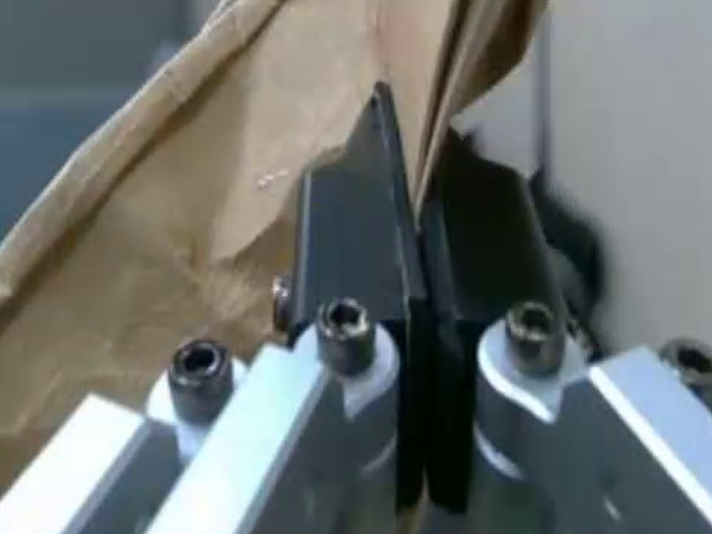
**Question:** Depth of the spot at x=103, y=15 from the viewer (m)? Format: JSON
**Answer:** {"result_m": 1.983}

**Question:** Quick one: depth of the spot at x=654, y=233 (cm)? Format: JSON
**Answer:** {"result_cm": 97.4}

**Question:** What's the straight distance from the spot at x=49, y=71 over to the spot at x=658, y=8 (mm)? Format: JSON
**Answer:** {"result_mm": 1586}

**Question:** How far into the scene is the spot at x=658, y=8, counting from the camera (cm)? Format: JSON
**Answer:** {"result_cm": 92.8}

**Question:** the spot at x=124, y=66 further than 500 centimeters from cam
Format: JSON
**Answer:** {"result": false}

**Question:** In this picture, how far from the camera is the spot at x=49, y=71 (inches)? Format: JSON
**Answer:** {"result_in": 75.7}

